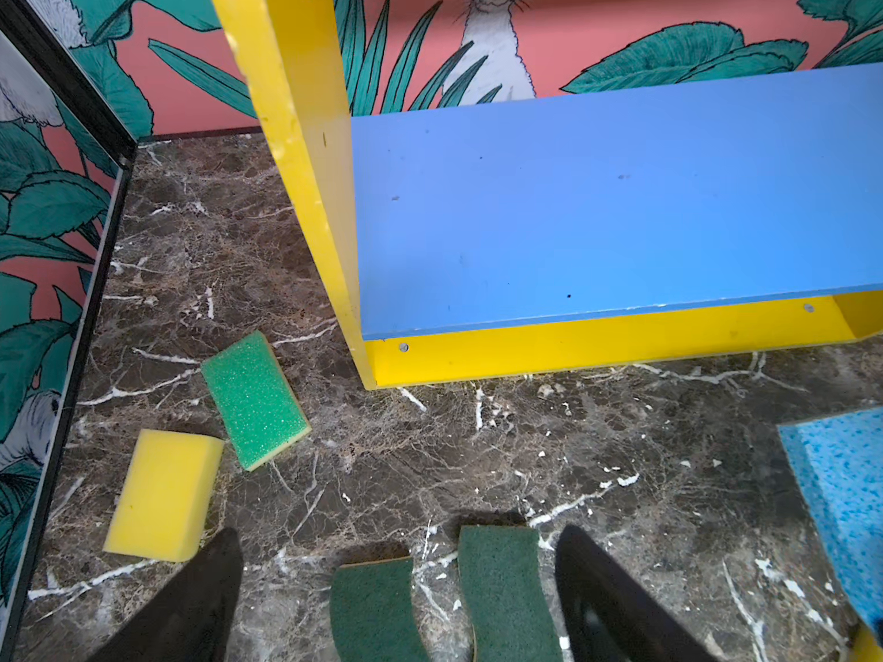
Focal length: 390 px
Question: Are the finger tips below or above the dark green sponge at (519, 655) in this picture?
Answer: above

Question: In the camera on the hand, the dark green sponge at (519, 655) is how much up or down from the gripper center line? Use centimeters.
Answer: 26 down

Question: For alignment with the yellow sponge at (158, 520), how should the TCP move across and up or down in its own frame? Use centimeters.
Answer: 20 left, 21 down

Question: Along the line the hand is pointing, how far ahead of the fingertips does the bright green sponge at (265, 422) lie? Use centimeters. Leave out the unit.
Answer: 24

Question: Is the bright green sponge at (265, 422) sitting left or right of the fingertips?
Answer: left

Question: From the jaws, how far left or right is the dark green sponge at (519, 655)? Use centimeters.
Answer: 10 right

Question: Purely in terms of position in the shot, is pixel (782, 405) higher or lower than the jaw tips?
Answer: higher

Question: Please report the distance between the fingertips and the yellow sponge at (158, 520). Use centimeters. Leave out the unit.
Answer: 34

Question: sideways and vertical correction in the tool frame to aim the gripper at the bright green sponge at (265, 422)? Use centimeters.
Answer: 12 left, 16 down

